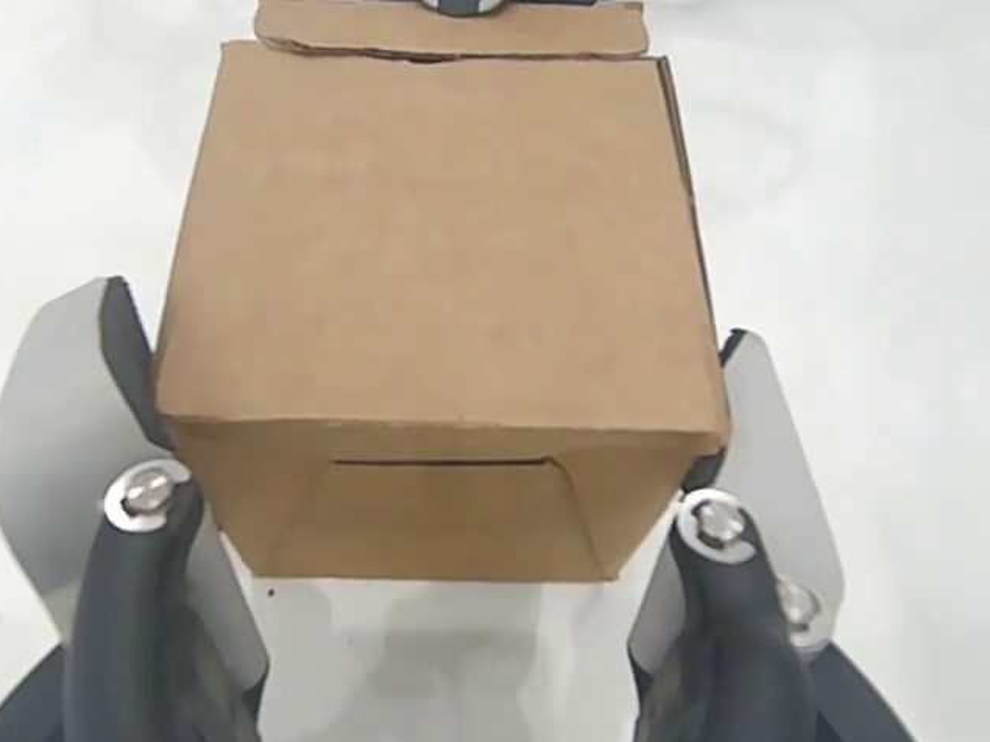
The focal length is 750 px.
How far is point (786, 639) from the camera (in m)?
0.077
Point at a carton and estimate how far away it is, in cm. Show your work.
Location: (426, 233)
Edge pixels: (171, 280), (708, 291)
Size in the image = sqrt((708 - 171)^2 + (291 - 280)^2) = 537 px
Actual size ≈ 7.9 cm
Depth = focal length * actual size / size in the image = 750 * 7.9 / 537 = 11.0 cm
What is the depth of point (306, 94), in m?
0.131
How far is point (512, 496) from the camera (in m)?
0.119
